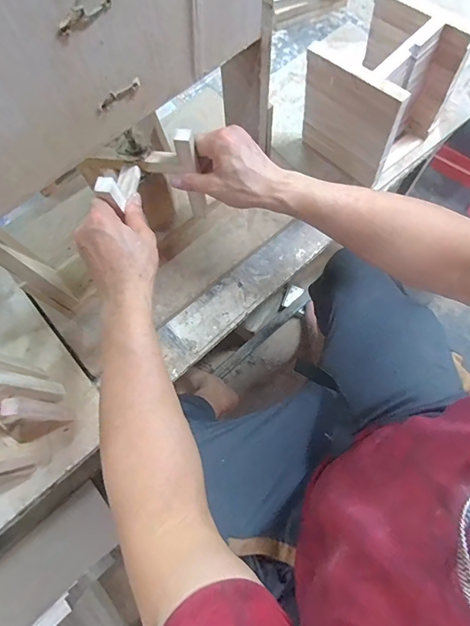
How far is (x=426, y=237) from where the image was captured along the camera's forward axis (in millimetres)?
411

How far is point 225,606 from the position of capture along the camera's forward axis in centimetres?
24.3

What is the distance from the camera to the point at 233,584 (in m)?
0.256

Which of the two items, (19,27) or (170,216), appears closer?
(19,27)

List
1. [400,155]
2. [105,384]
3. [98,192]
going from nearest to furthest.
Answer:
1. [105,384]
2. [98,192]
3. [400,155]

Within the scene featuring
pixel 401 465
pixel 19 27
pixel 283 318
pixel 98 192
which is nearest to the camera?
pixel 19 27

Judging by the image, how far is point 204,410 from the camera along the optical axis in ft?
2.510

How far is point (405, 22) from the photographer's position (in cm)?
53.6

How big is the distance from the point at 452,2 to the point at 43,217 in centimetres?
86.1

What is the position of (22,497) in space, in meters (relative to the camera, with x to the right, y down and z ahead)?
(-0.285, 0.247, 0.519)

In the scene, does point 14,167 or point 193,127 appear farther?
point 193,127

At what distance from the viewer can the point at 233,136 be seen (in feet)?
1.418

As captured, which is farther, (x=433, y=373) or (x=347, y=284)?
(x=347, y=284)

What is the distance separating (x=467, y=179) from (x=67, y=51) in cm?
132.4

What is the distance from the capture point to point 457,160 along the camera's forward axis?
121.8cm

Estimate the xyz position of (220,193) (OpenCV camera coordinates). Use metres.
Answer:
(-0.017, -0.141, 0.452)

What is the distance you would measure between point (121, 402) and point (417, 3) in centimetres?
63.0

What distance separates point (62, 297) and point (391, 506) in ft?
1.507

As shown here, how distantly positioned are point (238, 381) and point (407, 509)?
3.134 feet

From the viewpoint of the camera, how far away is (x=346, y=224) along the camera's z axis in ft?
1.429

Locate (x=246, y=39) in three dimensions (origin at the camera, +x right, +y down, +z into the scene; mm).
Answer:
(11, -284, 392)

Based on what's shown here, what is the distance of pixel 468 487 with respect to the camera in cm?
22.0

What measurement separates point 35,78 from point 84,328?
36.8 centimetres
